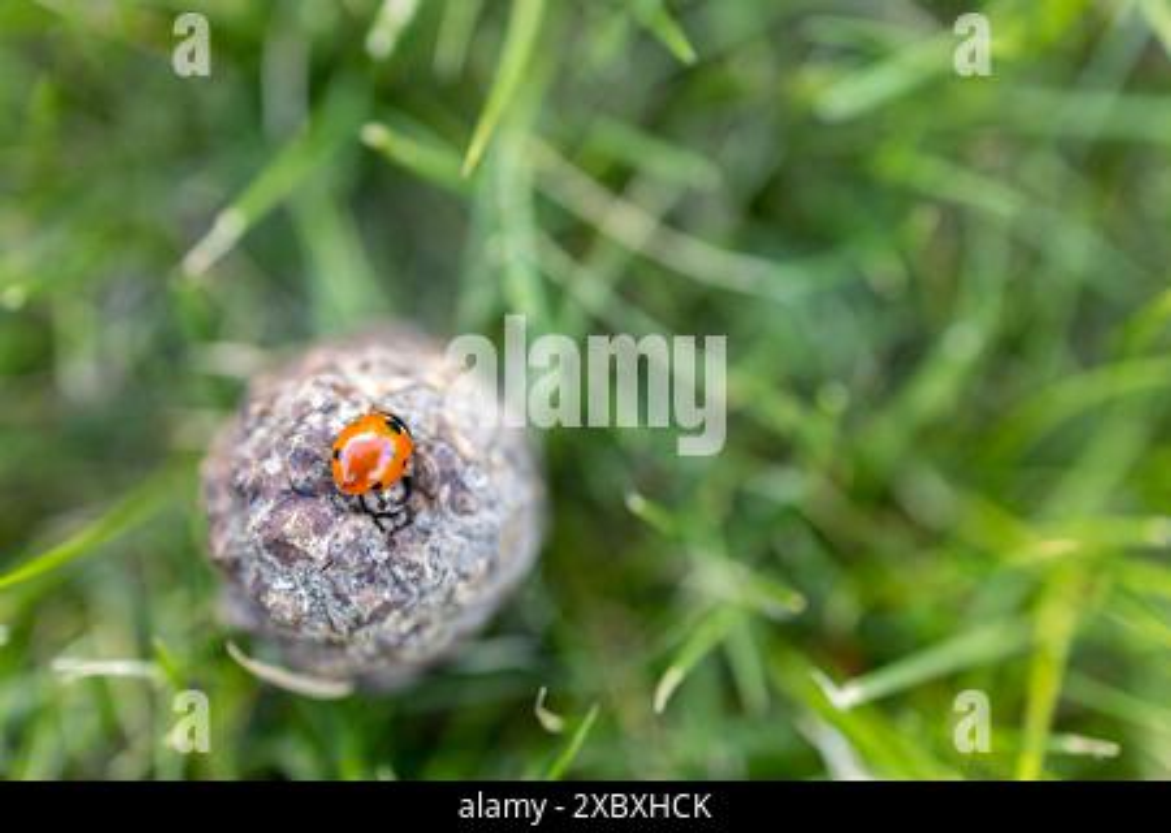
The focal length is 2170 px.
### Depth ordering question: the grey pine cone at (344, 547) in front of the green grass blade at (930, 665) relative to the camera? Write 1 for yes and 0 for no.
1

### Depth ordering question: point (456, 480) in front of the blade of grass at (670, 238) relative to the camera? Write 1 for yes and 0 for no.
1

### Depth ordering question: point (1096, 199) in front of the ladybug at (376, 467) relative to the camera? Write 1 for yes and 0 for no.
0

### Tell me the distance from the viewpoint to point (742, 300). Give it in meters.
0.193

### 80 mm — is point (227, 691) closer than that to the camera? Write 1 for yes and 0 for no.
0

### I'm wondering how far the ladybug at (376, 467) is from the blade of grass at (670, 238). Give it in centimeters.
6.5

